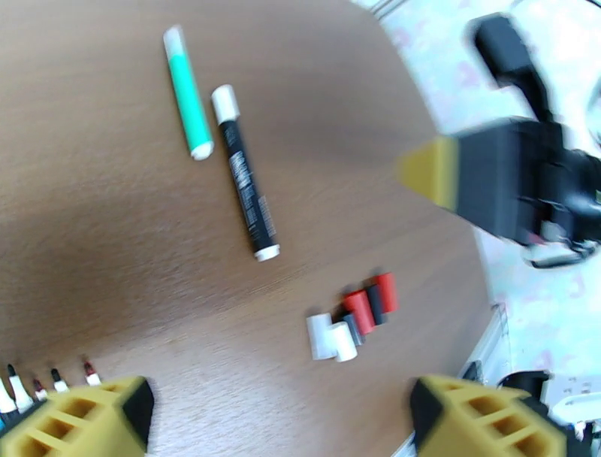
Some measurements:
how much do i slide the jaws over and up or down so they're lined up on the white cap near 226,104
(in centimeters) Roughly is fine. 5 centimetres to the left; 7 centimetres up
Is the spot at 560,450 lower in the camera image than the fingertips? yes
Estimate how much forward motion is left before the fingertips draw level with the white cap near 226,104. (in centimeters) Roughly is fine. 20 centimetres
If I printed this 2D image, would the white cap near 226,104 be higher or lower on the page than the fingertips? higher
